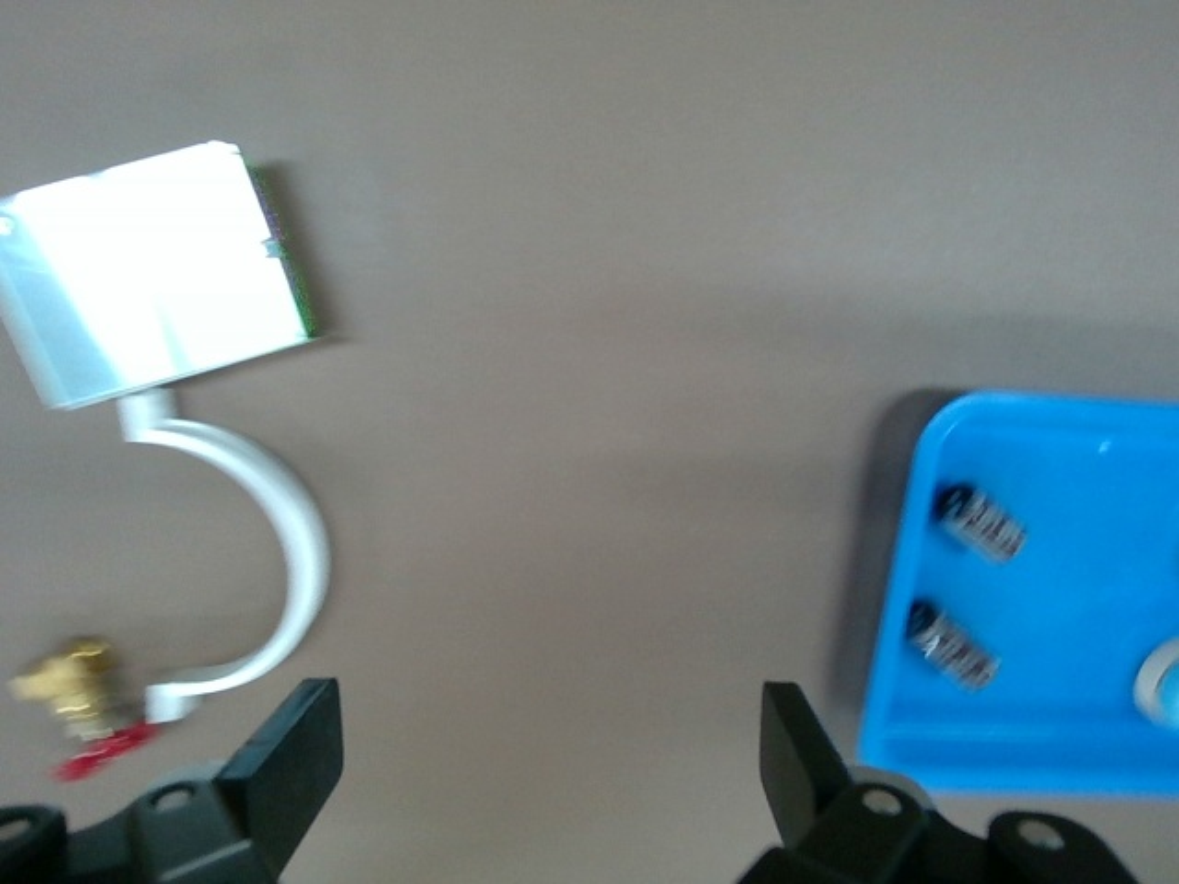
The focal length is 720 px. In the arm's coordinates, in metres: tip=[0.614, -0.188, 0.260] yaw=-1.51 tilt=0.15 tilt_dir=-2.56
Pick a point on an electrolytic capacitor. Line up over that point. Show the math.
Electrolytic capacitor: pixel (944, 643)
Going straight down, the gripper lands at: (544, 460)
Error right in the image ≈ 0.241 m
Error up in the image ≈ -0.120 m
Image right, in the arm's axes = (cos(yaw), sin(yaw)) = (cos(-1.51), sin(-1.51)) = (0.061, -0.998)
Image up, in the arm's axes = (-sin(yaw), cos(yaw)) = (0.998, 0.061)
Move = error right · image right + error up · image up = 0.241 · (0.061, -0.998) + (-0.120) · (0.998, 0.061) = (-0.105, -0.248) m
Target = tip + move = (0.614, -0.188) + (-0.105, -0.248) = (0.509, -0.436) m
Distance to move = √((-0.105)² + (-0.248)²) = 0.269 m
Lined up to begin with (within 0.02 m)? 0.269 ≥ 0.02, so no
